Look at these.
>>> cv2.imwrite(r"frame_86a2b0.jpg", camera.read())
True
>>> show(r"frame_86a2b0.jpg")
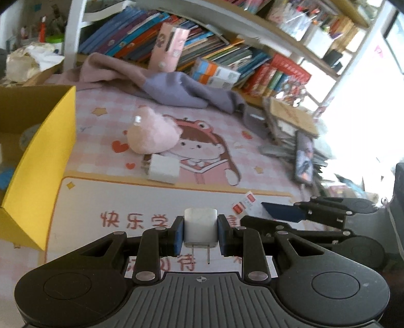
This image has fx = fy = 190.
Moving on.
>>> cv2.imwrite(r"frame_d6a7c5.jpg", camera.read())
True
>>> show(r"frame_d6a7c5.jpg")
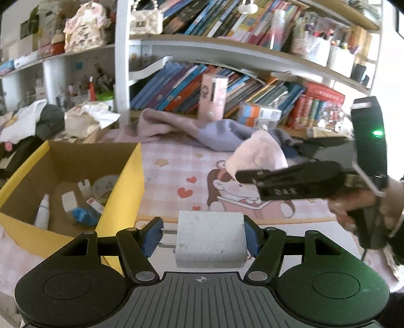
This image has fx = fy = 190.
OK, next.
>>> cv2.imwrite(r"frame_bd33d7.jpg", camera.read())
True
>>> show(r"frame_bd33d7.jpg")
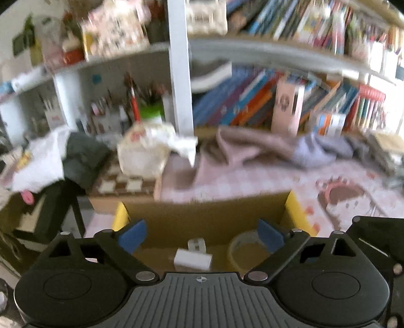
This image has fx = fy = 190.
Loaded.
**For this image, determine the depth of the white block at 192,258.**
about 244 millimetres

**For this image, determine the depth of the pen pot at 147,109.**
about 603 millimetres

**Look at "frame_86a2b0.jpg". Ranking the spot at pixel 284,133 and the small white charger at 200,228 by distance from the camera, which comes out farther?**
the spot at pixel 284,133

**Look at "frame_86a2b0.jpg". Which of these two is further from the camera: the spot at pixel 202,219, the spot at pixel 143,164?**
the spot at pixel 143,164

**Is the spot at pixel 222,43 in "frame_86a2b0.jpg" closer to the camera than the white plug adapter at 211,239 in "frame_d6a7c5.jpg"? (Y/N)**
N

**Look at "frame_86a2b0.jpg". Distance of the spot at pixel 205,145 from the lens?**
about 443 millimetres

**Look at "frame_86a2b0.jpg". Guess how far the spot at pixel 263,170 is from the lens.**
about 465 millimetres

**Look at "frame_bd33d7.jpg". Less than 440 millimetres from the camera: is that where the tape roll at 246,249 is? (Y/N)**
Y

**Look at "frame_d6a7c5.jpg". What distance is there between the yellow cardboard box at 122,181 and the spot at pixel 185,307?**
about 245 millimetres

